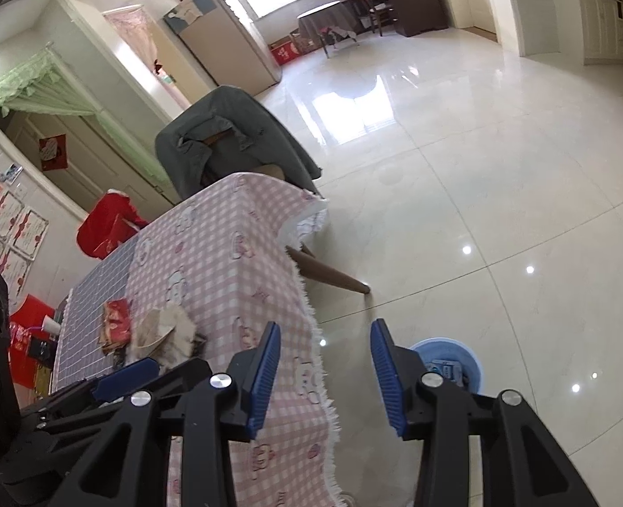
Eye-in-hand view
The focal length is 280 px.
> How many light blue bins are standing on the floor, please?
There is one light blue bin on the floor.
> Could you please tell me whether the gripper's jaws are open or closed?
Open
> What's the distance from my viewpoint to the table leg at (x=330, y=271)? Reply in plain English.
The distance from the camera to the table leg at (x=330, y=271) is 82.1 cm.
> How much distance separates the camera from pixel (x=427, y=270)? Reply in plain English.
From the lens, pixel (x=427, y=270) is about 99.6 cm away.
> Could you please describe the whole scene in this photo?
The photo shows a bright indoor room with a glossy, pale tiled floor, seen at a tilt from behind a black gripper with blue pads. On the left is a table covered with a pink checked cloth, with a dark grey-green garment draped over a chair beyond it. A light blue bin stands on the floor, and a doorway with a pale green curtain and more furniture are in the background.
